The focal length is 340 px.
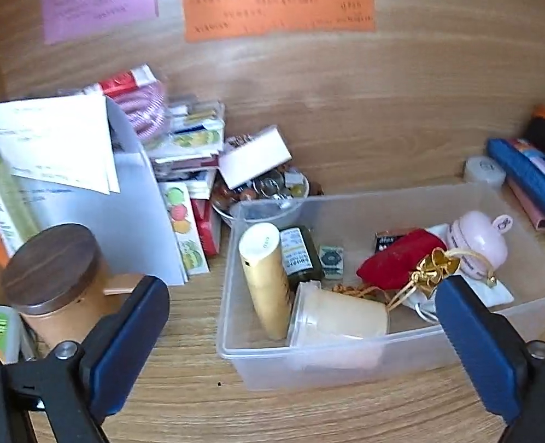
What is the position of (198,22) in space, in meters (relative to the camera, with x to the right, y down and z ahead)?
(-0.082, -0.203, 0.300)

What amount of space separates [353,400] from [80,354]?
0.21m

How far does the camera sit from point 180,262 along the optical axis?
0.33 metres

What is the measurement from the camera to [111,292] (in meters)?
0.22

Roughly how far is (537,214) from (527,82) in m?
0.20

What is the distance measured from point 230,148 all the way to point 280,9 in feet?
0.52

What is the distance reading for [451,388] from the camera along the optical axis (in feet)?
0.70

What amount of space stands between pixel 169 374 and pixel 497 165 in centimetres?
47.5

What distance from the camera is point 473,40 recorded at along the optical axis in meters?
0.32

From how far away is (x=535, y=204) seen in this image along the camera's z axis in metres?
0.33

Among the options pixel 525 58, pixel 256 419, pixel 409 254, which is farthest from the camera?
pixel 525 58

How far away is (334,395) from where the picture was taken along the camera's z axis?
23.0 cm

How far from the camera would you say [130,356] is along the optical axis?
0.272ft

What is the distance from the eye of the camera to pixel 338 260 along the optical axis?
12.78 inches

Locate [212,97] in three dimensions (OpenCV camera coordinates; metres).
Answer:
(-0.069, -0.137, 0.353)

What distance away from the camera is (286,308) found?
9.56 inches

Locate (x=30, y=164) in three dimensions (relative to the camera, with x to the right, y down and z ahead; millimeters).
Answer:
(-202, -39, 222)

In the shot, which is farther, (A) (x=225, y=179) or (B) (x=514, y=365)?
(A) (x=225, y=179)

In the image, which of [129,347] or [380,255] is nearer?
[129,347]

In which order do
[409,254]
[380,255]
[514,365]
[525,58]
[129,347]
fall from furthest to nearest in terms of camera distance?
1. [525,58]
2. [380,255]
3. [409,254]
4. [129,347]
5. [514,365]

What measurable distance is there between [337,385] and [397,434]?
2.44 inches

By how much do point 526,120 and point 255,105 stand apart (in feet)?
1.33

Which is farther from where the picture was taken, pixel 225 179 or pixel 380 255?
pixel 225 179
